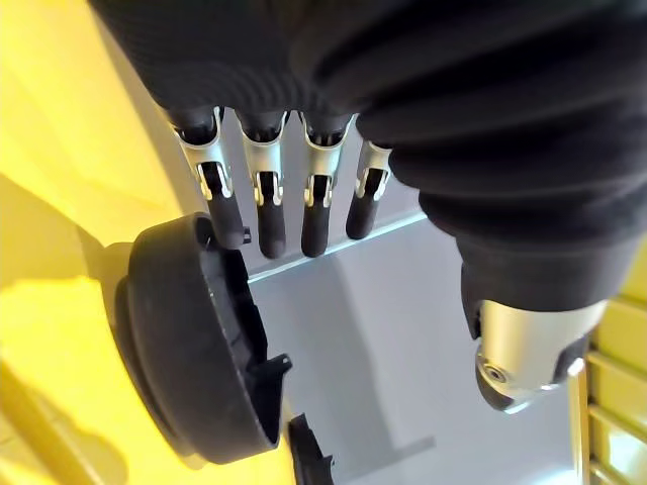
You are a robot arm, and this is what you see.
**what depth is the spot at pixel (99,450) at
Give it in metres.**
0.113 m.

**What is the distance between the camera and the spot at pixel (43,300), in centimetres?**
11.1 cm.

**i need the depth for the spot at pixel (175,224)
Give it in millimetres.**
162 mm.

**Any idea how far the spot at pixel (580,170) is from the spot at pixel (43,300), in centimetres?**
15.8 cm.

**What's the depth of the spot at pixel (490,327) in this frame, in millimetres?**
91 mm.

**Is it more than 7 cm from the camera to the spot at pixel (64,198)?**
Yes.

